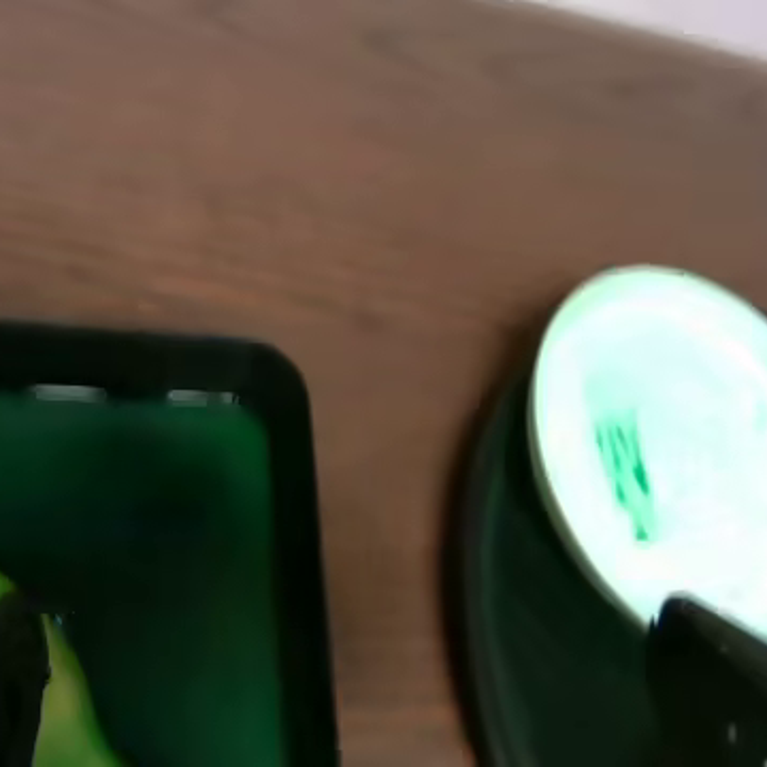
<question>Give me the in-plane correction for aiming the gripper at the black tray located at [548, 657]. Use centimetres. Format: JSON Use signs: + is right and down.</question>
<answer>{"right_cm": 7.8, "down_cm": 13.9}</answer>
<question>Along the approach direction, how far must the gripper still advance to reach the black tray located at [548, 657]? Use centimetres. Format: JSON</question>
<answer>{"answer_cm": 12.2}</answer>
